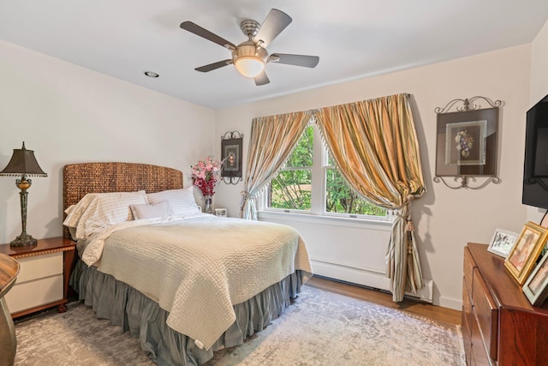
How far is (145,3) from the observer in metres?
1.82

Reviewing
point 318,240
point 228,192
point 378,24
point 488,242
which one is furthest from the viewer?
point 228,192

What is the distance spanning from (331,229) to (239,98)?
7.90 ft

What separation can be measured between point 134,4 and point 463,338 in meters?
3.62

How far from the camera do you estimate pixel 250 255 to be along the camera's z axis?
1972mm

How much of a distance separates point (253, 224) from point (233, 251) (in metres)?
0.86

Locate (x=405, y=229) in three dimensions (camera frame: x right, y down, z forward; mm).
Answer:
(1393, 490, 2656)

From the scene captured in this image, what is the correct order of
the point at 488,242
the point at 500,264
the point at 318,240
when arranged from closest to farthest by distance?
the point at 500,264
the point at 488,242
the point at 318,240

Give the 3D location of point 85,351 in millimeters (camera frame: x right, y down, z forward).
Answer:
(-1405, 1256, 1866)

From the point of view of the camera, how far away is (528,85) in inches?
89.2

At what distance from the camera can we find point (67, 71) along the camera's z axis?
9.18ft

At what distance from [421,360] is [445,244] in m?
1.26

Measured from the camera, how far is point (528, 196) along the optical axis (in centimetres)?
183

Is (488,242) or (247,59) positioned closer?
(247,59)

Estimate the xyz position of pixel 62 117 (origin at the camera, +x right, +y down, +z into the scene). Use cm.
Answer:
(-233, -73, 277)

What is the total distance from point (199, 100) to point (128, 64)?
1308 mm

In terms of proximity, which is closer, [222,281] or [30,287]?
[222,281]

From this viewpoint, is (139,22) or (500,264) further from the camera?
(139,22)

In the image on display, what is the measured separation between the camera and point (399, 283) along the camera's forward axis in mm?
2619

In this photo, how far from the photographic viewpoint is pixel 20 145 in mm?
2498

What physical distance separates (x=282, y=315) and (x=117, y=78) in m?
3.44

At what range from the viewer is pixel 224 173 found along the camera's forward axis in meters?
4.41

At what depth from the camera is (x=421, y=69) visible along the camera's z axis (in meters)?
2.73
